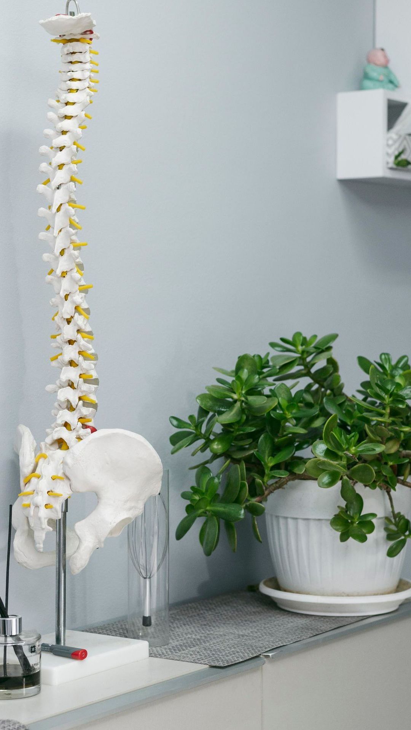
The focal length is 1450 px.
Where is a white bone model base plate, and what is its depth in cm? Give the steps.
Position in the image: (95, 657)
Opposite edges: (42, 666), (148, 645)
Span in the image = √((148 - 42)² + (666 - 645)²) = 108 px
True span ≈ 14.6 cm
Distance = focal length × true span / span in the image = 1450 × 14.6 / 108 = 196.0 cm
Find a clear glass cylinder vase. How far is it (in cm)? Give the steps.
Position in the image: (149, 570)
Opposite edges: (146, 640), (165, 469)
Span in the image = √((165 - 146)² + (640 - 469)²) = 172 px
True span ≈ 25.1 cm
Distance = focal length × true span / span in the image = 1450 × 25.1 / 172 = 211.6 cm
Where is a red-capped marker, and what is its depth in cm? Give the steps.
Position in the image: (65, 651)
Opposite edges: (42, 646), (86, 656)
Span in the image = √((86 - 42)² + (656 - 646)²) = 45 px
True span ≈ 6.1 cm
Distance = focal length × true span / span in the image = 1450 × 6.1 / 45 = 196.6 cm
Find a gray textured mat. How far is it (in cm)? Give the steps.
Position in the image: (232, 628)
Opposite edges: (89, 630), (361, 617)
Span in the image = √((361 - 89)² + (630 - 617)²) = 272 px
True span ≈ 40.8 cm
Distance = focal length × true span / span in the image = 1450 × 40.8 / 272 = 217.5 cm
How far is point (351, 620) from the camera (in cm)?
220.4
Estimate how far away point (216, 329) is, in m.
2.446
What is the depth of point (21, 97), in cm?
206.3
